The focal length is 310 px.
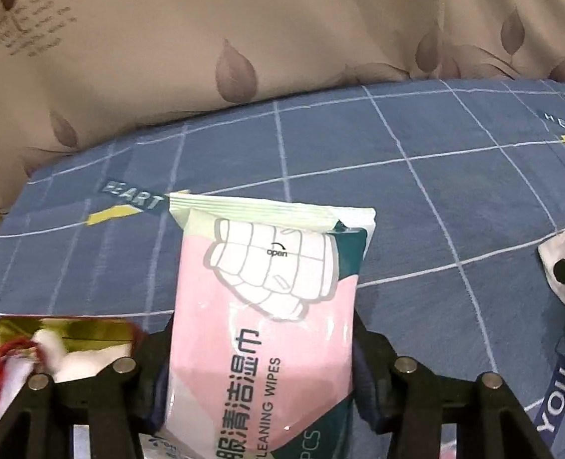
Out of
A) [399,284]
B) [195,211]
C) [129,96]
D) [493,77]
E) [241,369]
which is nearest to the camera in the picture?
[241,369]

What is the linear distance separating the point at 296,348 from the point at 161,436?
0.050 metres

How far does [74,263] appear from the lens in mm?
270

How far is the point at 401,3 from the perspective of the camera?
0.280 m

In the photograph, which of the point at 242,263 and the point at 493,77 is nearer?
the point at 242,263

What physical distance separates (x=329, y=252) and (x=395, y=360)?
42mm

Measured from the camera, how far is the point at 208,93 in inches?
14.00

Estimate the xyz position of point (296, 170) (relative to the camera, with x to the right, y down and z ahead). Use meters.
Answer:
(0.014, -0.057, 0.295)

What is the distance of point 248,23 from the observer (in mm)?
298

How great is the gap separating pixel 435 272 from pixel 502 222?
0.088 meters

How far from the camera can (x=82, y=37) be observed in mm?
256

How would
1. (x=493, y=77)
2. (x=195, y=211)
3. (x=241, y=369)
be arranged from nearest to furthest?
(x=241, y=369)
(x=195, y=211)
(x=493, y=77)

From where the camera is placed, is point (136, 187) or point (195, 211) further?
point (136, 187)

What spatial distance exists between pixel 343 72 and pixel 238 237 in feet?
1.126

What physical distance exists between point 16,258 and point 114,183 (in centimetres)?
17.7

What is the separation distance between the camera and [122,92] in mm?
334

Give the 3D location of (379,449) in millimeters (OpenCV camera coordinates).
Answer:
(58, 127, 137)

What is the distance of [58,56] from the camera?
0.265 metres

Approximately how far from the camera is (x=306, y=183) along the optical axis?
0.282m

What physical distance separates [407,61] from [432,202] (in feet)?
0.780

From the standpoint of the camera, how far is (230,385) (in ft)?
0.262

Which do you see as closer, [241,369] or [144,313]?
[241,369]

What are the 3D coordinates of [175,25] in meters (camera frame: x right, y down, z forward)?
(-0.121, -0.237, 0.283)
